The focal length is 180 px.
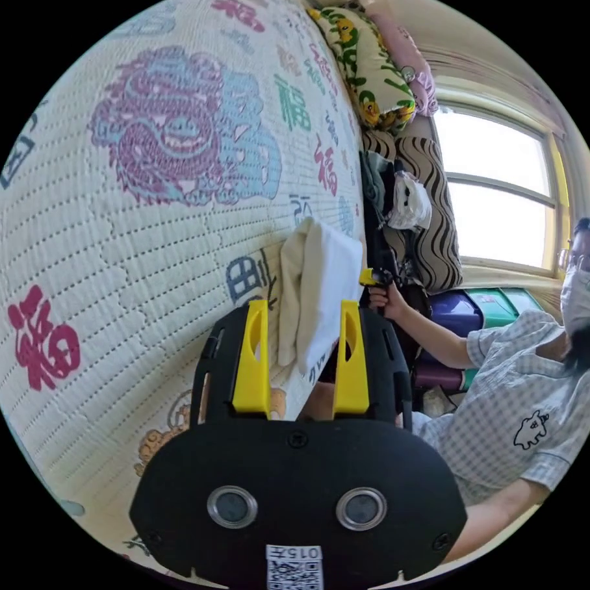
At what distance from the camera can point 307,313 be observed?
0.18 meters

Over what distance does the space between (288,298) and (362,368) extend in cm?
12.3

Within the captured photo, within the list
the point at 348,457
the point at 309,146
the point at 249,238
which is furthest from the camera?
the point at 309,146

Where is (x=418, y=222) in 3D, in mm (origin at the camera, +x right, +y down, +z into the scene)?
(629, -375, 765)

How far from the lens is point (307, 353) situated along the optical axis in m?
0.20

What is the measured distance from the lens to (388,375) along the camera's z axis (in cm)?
6.9

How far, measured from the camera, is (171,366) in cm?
9.6

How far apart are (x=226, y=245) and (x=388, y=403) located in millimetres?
137

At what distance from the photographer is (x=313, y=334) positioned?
0.19 metres

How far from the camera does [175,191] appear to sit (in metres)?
0.09

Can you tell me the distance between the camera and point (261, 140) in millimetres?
138

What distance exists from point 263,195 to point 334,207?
0.703 ft

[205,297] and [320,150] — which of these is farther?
[320,150]

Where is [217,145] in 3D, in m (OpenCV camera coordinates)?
(-0.059, -0.110, 0.101)

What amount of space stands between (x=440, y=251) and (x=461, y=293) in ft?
1.20

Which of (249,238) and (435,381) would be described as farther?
(435,381)

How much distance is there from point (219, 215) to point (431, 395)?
4.002 ft

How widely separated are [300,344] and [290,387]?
0.08 m

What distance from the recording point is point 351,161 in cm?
45.7

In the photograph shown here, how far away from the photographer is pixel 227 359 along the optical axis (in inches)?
3.13

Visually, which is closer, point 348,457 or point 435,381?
point 348,457

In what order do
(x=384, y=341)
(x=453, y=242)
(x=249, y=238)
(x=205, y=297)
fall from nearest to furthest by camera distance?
(x=384, y=341) → (x=205, y=297) → (x=249, y=238) → (x=453, y=242)

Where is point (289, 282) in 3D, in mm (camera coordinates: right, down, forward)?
(-6, -13, 184)
